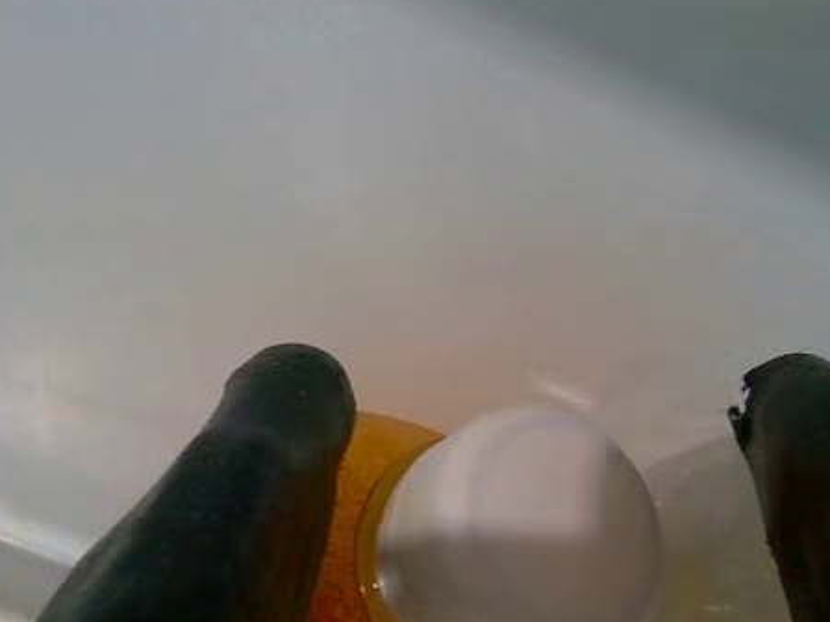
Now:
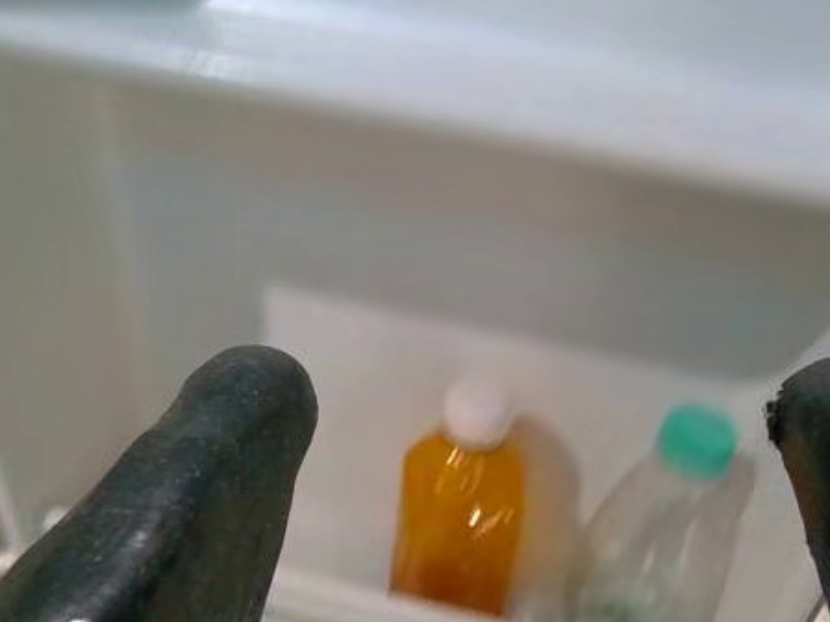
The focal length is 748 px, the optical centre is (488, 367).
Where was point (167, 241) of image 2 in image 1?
out of view
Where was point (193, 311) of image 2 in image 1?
out of view
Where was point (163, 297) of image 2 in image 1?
out of view
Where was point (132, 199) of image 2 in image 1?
out of view
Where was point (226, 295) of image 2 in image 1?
out of view
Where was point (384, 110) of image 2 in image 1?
out of view
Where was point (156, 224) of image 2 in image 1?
out of view
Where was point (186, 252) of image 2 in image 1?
out of view
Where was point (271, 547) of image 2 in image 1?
on the gripper
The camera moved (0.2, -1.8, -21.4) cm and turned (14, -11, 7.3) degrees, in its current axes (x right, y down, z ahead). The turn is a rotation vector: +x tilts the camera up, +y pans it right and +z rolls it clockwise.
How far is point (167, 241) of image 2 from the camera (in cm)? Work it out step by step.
Match in image 1: out of view, so can't triangulate
Depth by eye ≈ 31.9 cm
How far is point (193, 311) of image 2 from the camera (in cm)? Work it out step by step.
Match in image 1: out of view, so can't triangulate
Depth by eye ≈ 33.9 cm
